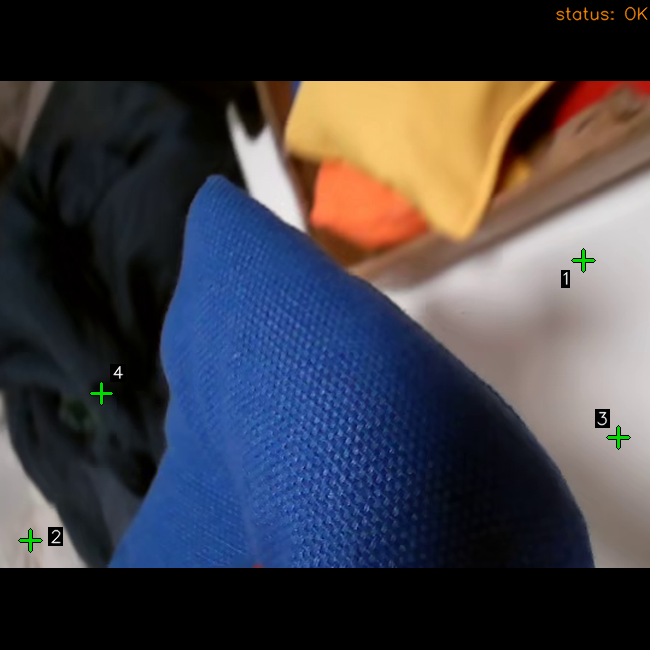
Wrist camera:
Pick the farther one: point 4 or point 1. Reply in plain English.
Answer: Looks like point 4.
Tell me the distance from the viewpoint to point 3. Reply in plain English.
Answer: Around 20.2 centimeters.
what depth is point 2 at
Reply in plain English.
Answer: Point 2 sits about 64.9 centimeters away.
